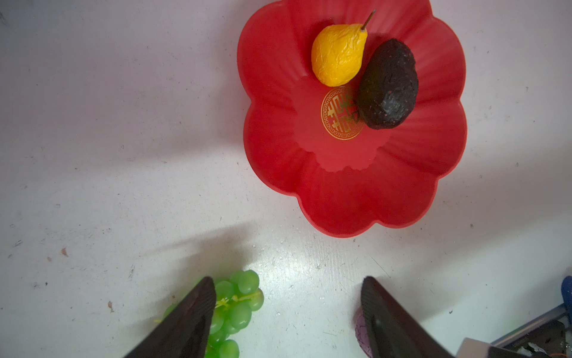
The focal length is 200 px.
Does the avocado come after or before the image centre in a left-to-right scan?
=> after
Pushing it toward the image centre, which direction does the avocado go: right or left?
=> left
With the camera's leftward direction counted as positive, is the sideways correction the gripper needs to line up with the yellow fruit near 338,45 positive or negative?
=> negative
